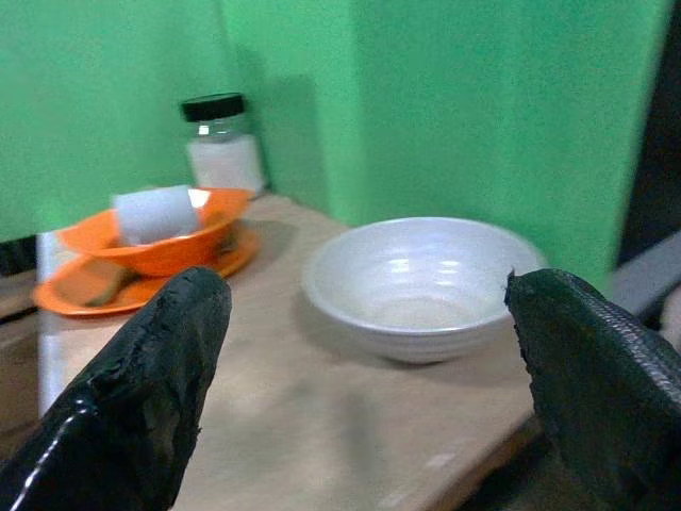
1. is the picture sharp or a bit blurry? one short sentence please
the picture is a bit soft and blurry, especially in the background.
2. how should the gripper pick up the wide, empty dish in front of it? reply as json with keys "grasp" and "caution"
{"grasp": "pinch the rim from one side", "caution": "keep it level and don't squeeze too hard"}
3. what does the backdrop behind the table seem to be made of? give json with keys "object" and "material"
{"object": "backdrop", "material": "fabric"}
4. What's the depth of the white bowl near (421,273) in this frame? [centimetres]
36 centimetres
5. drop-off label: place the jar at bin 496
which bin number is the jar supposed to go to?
bin 496
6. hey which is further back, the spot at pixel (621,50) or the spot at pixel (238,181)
the spot at pixel (238,181)
